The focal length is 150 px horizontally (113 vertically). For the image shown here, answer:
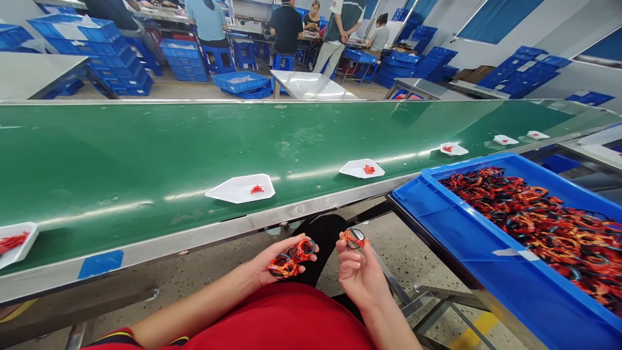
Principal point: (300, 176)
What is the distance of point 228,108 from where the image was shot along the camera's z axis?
22.96 inches

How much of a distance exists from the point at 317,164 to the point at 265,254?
30.9 centimetres

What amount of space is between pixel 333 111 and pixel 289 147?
407mm

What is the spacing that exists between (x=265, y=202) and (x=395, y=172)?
1.329ft

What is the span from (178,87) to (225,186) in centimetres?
261.4

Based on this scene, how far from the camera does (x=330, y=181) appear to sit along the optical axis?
15.95 inches

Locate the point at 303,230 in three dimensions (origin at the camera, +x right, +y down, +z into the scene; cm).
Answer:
(1.1, 29.2, 62.4)

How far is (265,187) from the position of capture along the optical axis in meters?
0.34

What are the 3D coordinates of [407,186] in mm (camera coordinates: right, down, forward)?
(265, 35, 379)

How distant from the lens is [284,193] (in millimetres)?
364

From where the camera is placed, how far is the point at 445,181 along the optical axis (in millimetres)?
414

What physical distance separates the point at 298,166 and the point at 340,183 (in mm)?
129

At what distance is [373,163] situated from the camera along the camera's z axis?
451 mm

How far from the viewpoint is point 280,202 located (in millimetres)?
352

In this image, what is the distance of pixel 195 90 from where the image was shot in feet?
6.27

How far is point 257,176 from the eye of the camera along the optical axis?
1.149 ft

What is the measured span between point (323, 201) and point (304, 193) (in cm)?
5.1

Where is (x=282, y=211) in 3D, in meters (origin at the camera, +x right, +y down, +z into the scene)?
(-0.039, 0.101, 0.323)
